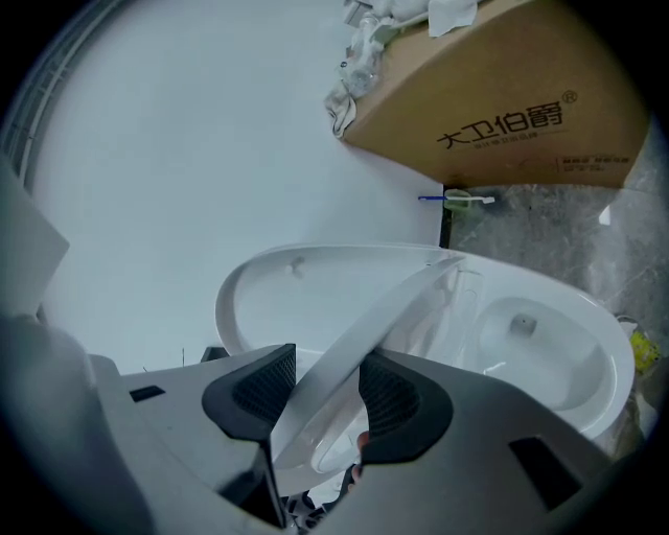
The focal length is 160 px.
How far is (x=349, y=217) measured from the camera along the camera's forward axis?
0.510m

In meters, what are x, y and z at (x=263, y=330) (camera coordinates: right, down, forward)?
(-0.159, 0.143, 0.335)

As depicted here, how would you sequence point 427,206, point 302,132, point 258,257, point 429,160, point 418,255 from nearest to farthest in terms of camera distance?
1. point 258,257
2. point 418,255
3. point 302,132
4. point 429,160
5. point 427,206

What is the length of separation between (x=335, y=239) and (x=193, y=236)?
43.0 cm

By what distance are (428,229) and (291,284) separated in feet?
2.134

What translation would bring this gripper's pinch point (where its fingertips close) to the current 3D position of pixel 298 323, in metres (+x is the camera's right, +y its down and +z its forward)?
(-0.071, 0.070, 0.236)

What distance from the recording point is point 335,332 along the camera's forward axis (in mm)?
360

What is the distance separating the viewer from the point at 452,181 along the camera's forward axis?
0.556 metres

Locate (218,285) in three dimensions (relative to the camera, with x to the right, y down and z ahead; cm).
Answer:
(-34.3, 5.1, 41.6)

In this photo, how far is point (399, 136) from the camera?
1.154 feet

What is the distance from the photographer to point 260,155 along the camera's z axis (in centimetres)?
37.6

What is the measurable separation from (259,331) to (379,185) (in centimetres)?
59.4

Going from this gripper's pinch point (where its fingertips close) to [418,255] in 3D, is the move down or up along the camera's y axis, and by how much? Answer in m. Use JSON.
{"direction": "up", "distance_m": 0.083}

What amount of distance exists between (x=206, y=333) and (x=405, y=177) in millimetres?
932

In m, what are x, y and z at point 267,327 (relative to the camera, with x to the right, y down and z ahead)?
(-0.150, 0.135, 0.334)

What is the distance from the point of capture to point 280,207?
432 mm

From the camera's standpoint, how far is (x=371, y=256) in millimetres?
326

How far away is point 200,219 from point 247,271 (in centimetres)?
25.2

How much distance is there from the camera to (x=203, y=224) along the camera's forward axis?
1.196ft

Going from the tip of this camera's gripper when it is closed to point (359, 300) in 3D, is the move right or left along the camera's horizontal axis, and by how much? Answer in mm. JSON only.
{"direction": "right", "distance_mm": 66}

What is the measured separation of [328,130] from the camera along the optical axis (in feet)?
1.376

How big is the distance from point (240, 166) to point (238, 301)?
0.370m

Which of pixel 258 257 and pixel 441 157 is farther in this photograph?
pixel 441 157

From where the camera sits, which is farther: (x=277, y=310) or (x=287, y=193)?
(x=287, y=193)

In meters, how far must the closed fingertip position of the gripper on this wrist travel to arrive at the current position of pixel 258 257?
0.234

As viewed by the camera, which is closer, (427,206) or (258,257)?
(258,257)

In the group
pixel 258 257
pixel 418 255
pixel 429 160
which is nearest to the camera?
pixel 258 257
